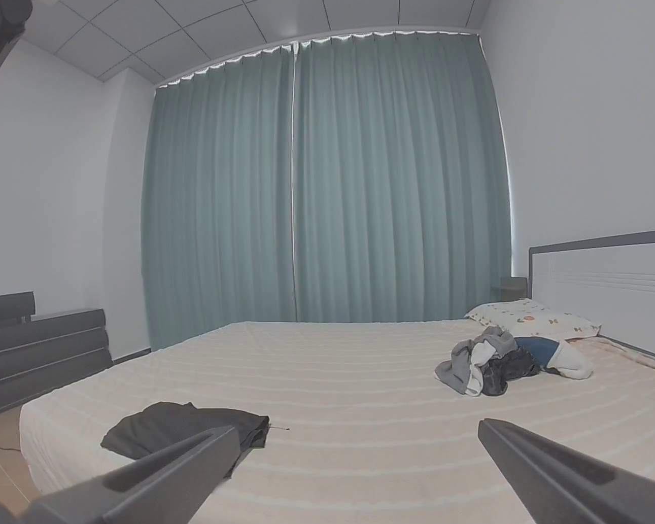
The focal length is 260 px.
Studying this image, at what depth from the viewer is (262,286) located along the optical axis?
2115 millimetres

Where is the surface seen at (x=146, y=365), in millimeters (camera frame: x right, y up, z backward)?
(-715, -379, -873)

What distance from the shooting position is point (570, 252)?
1.036m

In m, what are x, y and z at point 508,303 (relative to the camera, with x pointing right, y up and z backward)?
(1.087, -0.224, -1.354)

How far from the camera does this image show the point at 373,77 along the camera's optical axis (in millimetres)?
1990

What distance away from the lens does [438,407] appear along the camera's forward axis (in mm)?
526

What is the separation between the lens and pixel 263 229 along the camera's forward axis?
2.128 metres

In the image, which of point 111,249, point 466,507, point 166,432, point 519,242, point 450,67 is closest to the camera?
point 466,507

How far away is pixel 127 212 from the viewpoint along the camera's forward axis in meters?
2.231

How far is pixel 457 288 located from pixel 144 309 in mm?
2870

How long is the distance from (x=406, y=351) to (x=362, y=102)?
1.948 metres

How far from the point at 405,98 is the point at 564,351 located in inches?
82.42

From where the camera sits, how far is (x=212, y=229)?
2223 mm

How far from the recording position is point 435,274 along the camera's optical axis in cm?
185.8

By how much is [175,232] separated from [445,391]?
251.0cm

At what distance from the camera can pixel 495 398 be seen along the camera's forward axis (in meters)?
0.517

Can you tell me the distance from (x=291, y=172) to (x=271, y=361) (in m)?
1.579

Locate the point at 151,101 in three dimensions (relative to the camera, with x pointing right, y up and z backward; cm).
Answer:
(-196.2, 182.5, -244.8)

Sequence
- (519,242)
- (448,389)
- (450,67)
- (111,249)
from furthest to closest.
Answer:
(111,249) → (450,67) → (519,242) → (448,389)

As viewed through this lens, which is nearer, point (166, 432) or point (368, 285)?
point (166, 432)

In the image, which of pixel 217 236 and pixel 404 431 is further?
pixel 217 236

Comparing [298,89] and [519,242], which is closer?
[519,242]

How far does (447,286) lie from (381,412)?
1.526 meters
